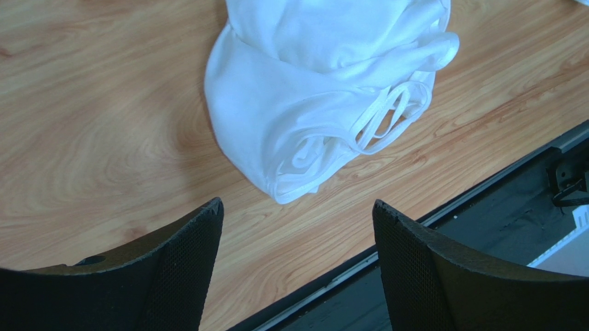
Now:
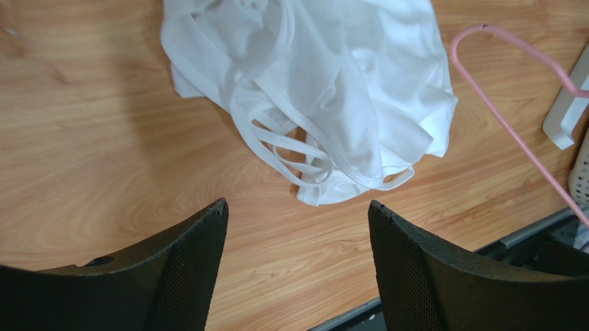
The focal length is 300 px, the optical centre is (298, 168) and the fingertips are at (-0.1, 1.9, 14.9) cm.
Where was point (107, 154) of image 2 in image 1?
[65, 115]
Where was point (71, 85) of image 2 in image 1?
[14, 56]
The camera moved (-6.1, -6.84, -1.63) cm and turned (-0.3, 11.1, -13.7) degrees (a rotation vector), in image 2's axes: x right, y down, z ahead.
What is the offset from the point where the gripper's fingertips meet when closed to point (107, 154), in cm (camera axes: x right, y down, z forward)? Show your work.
Same point in image 1: (65, 115)
Lens distortion: small
With the camera's turn undone = (65, 115) rotated by (0.3, -11.1, 13.7) degrees = (-21, 31)
Shift in x = -21 - 107 = -128 px
Pixels from centre = -21 - 298 = -319 px
Depth = (focal length * move right - pixels from centre * move ahead) / shift = (300 * (-6.1) - (-319) * (-1.63)) / (-128) = (-1830 - 519.97) / (-128) = -2349.97 / (-128) = 18.4 cm
Right of the camera: about -11.9 cm
Down from the camera: about -0.9 cm
From the fingertips = (right, down, depth) - fingertips = (-11.9, -0.9, 18.4) - (-0.1, 1.9, 14.9) = (-11.8, -2.8, 3.5) cm
Would the fingertips close on that exact spot? no
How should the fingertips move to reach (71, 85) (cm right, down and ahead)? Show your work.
Same point in image 1: (14, 56)
Lens distortion: small
With the camera's turn undone = (14, 56) rotated by (0.3, -11.1, 13.7) degrees = (-75, -60)
Shift in x = -75 - 71 = -146 px
Pixels from centre = -75 - 298 = -373 px
Depth = (focal length * move right - pixels from centre * move ahead) / shift = (300 * (-6.1) - (-373) * (-1.63)) / (-146) = (-1830 - 607.99) / (-146) = -2437.99 / (-146) = 16.7 cm
Right of the camera: about -12.8 cm
Down from the camera: about -4.7 cm
From the fingertips = (right, down, depth) - fingertips = (-12.8, -4.7, 16.7) - (-0.1, 1.9, 14.9) = (-12.7, -6.6, 1.8) cm
Would the fingertips close on that exact spot? no
